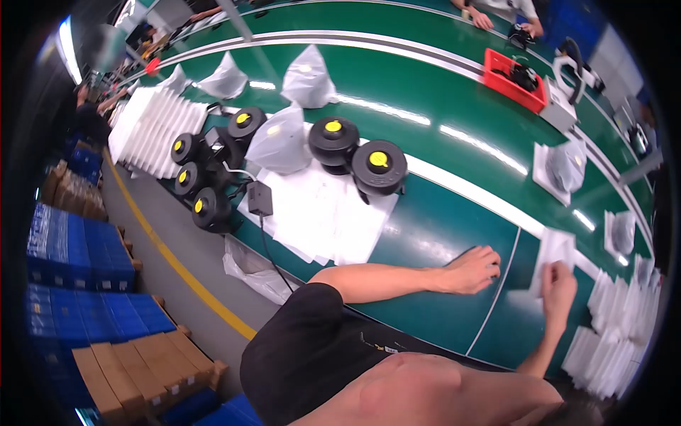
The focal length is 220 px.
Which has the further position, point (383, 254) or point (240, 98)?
point (240, 98)

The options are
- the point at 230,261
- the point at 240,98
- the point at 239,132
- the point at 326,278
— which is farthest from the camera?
the point at 230,261

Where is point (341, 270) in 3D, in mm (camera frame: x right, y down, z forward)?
(8, 101, 422)

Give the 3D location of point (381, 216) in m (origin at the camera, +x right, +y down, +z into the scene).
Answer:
(0.100, -0.005, 0.492)

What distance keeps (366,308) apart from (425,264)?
0.537 feet

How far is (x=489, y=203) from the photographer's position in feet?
1.41

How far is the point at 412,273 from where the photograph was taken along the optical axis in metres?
0.41

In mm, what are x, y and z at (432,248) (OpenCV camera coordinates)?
(214, 67, 456)

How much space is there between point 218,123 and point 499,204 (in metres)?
0.97

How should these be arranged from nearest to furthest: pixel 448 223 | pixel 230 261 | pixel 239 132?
pixel 448 223 < pixel 239 132 < pixel 230 261

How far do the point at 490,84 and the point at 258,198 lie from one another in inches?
31.95

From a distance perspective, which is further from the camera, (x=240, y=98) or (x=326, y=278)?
(x=240, y=98)

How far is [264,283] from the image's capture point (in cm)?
99.8

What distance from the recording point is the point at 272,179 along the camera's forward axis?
1.879 feet

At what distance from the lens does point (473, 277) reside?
368mm

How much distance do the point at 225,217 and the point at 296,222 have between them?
0.20 m

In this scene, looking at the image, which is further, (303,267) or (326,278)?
(303,267)

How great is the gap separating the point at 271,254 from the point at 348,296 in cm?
23.6

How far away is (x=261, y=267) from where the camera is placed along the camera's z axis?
1142 mm

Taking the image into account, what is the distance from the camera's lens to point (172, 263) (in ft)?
4.83

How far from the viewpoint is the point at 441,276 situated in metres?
0.39

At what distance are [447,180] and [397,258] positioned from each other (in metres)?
0.22

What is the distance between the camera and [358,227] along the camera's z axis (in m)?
0.50
